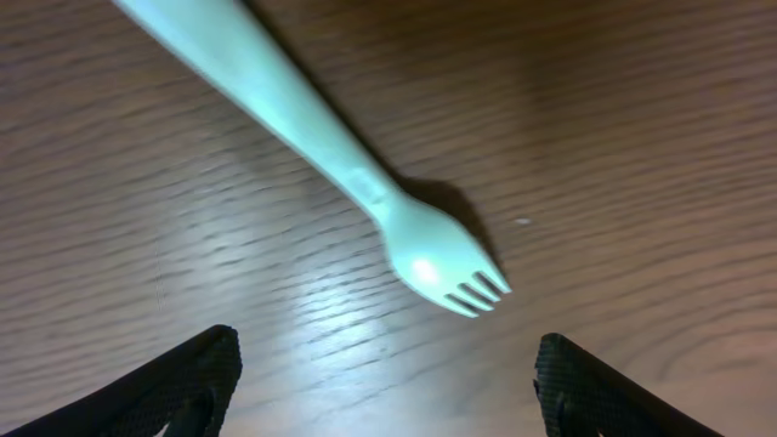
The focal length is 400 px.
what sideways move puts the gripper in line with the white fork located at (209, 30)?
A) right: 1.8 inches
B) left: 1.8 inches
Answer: B
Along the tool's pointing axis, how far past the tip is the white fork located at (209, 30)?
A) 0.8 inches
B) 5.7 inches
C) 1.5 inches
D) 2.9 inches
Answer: C
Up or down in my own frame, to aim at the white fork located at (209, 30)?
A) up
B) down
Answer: A
